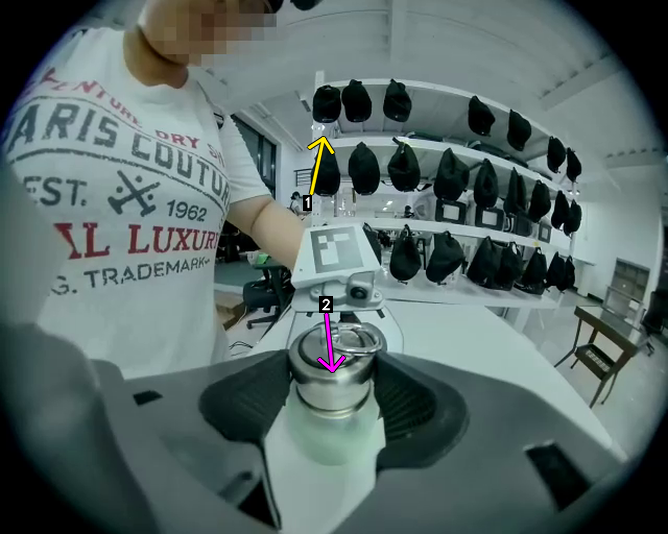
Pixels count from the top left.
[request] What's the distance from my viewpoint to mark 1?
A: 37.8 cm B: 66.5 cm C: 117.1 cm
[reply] B
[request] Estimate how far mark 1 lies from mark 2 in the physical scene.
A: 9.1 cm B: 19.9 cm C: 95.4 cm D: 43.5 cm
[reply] C
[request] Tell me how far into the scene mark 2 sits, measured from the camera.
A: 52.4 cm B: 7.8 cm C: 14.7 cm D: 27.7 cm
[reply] B
